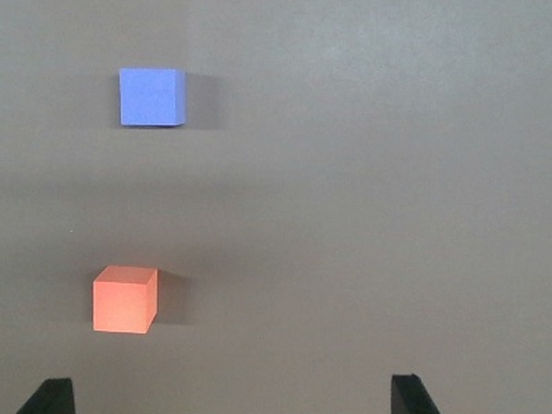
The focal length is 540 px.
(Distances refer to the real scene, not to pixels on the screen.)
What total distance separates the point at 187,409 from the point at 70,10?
0.519m

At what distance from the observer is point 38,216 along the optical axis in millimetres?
663

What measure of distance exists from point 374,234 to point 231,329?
8.57 inches

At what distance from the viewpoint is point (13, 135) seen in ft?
2.110

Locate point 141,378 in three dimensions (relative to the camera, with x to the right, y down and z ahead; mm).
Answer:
(-176, 224, 706)

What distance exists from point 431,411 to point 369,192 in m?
0.532

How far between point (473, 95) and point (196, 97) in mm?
324

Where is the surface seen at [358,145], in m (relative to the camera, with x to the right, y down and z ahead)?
(0.097, -0.074, 0.639)

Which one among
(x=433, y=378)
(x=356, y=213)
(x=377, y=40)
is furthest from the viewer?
(x=433, y=378)

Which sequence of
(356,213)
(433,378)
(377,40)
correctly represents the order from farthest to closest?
(433,378) → (356,213) → (377,40)

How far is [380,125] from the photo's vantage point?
2.079 feet

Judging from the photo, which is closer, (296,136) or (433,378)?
(296,136)

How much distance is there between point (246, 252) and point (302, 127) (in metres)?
0.168

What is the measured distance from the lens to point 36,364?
27.73 inches

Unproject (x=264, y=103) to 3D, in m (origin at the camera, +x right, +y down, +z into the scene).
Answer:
(-0.013, -0.122, 0.630)

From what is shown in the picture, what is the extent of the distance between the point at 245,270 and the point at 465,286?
27.3 centimetres

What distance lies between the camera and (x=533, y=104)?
62.6 centimetres

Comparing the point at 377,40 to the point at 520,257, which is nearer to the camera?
the point at 377,40

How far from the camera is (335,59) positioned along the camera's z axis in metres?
0.619

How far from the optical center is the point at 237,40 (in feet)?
2.021

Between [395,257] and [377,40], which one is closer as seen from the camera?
[377,40]

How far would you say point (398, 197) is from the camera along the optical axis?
2.137 ft

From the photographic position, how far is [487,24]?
608 mm
